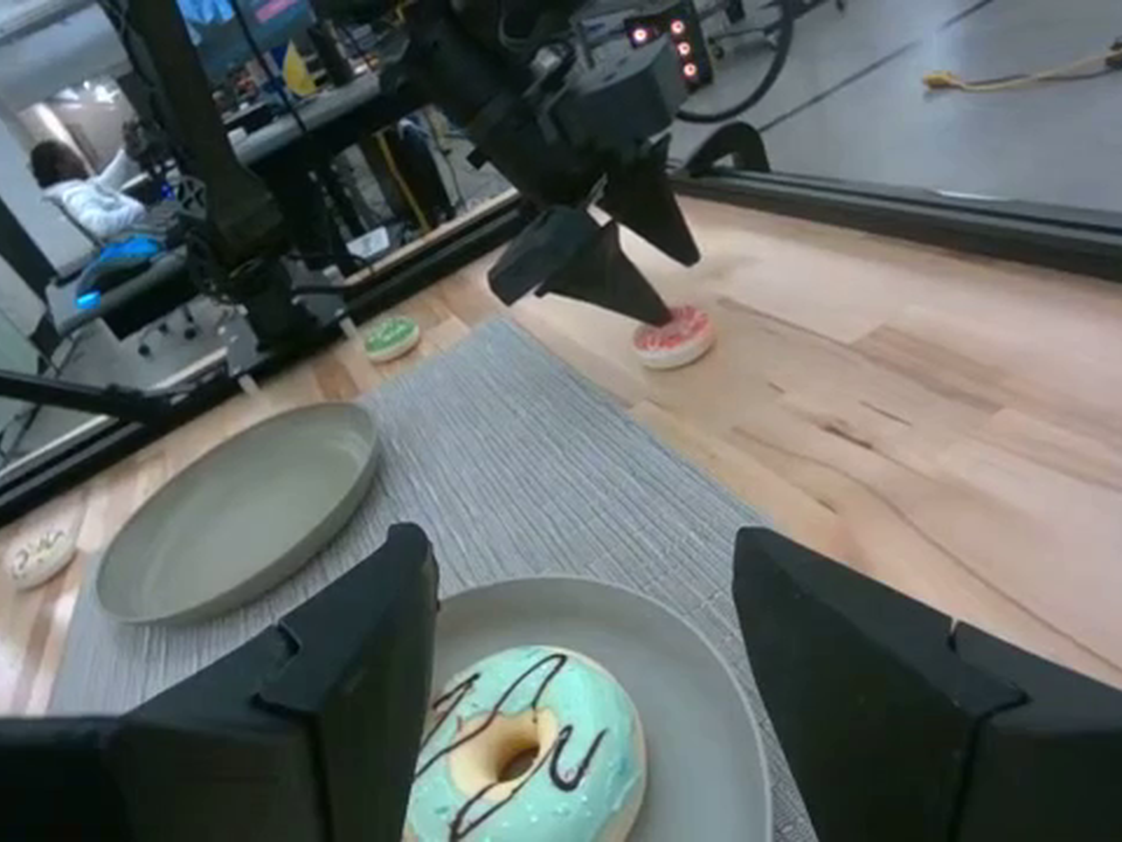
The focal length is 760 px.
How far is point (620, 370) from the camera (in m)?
0.463
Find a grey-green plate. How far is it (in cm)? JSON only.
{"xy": [248, 511], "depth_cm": 49.3}
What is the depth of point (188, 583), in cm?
44.9
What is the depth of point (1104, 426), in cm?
28.6
